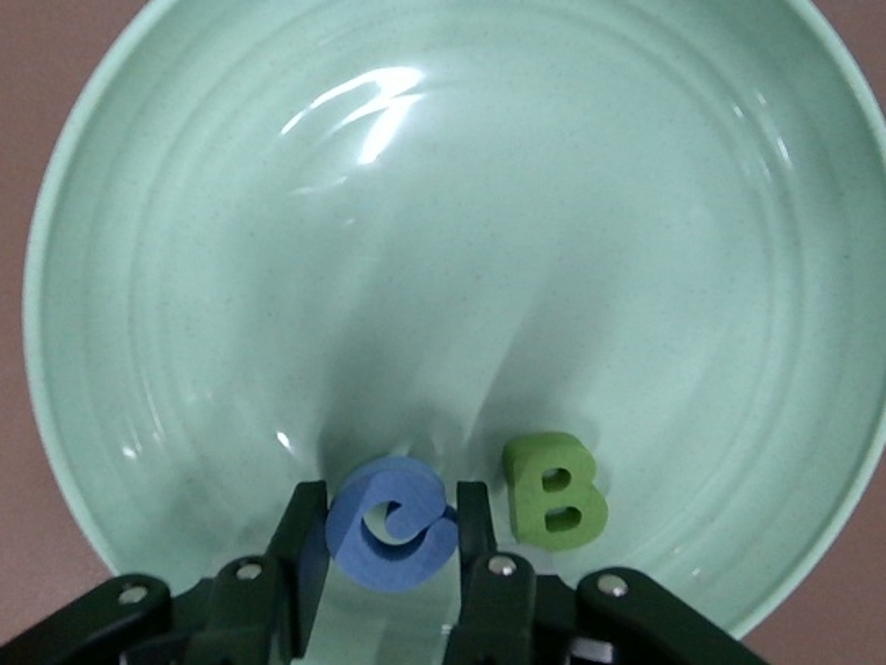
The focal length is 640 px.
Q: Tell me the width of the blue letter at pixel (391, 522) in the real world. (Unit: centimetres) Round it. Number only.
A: 3
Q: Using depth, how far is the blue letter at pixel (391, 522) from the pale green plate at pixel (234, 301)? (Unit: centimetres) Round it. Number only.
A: 7
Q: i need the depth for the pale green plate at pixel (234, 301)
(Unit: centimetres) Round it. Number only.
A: 15
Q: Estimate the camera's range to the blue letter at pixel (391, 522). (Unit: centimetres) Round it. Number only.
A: 15
